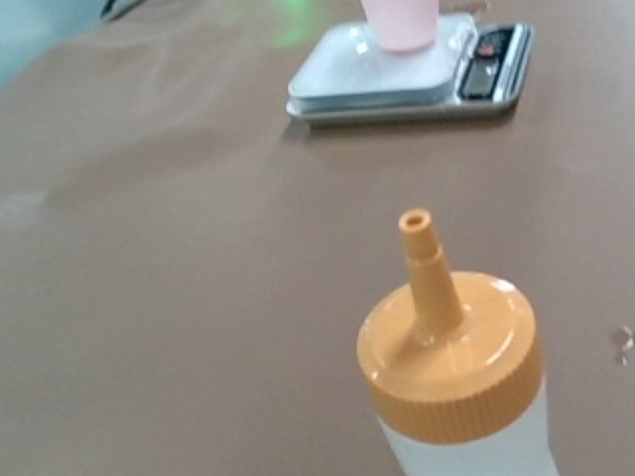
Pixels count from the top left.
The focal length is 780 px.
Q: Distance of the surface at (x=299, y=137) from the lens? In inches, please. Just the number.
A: 26.8
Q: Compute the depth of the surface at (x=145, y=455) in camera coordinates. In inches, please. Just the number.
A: 17.2
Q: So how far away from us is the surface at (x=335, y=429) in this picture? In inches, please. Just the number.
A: 16.2
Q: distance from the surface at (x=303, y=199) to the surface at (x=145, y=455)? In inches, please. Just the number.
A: 9.2
